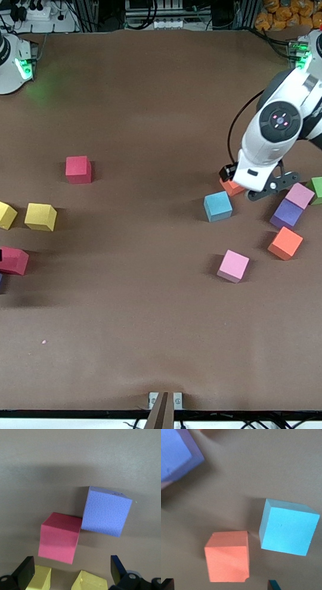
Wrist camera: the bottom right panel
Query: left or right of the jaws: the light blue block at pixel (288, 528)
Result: right
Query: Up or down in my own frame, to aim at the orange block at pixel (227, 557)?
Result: up
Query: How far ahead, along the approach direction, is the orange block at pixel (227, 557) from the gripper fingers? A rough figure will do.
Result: ~6 centimeters
